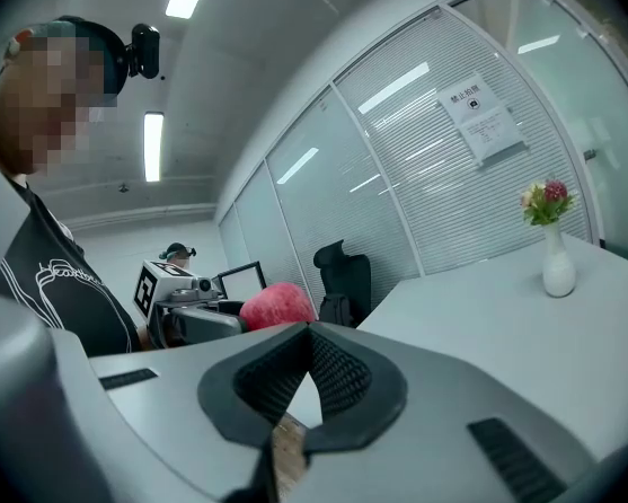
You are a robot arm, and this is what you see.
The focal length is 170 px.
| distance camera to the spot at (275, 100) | 157 centimetres |
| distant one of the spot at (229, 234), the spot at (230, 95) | the spot at (229, 234) |
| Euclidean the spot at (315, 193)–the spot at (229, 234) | 227 centimetres |
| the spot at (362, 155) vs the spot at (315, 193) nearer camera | the spot at (362, 155) |
